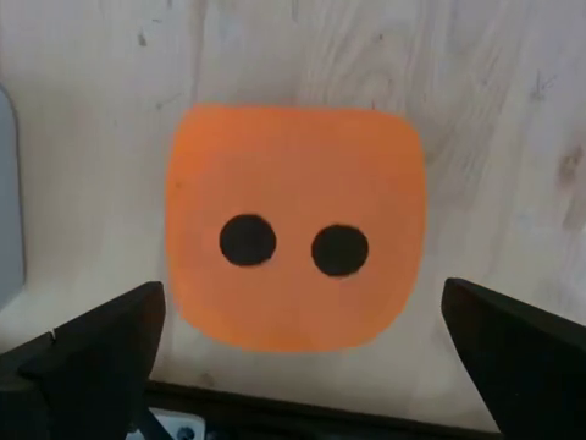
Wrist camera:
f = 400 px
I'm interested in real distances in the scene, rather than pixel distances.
Next, the distance between pixel (562,183) and pixel (318,372). Answer: 0.161 m
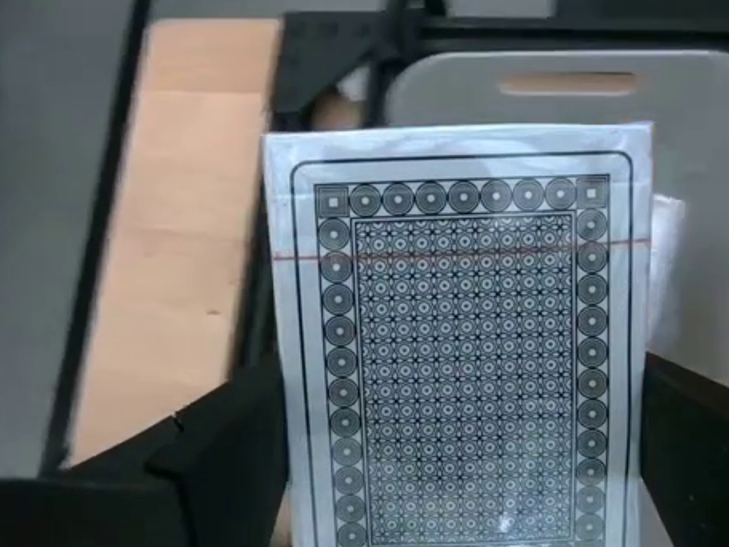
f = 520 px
Next, the distance between pixel (80,72) and pixel (226,234). Answer: 1.225 m
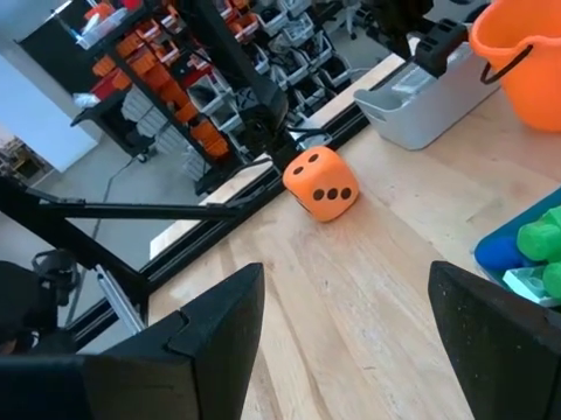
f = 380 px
Next, the distance between pixel (81,173) and pixel (355,400). Answer: 5.627 m
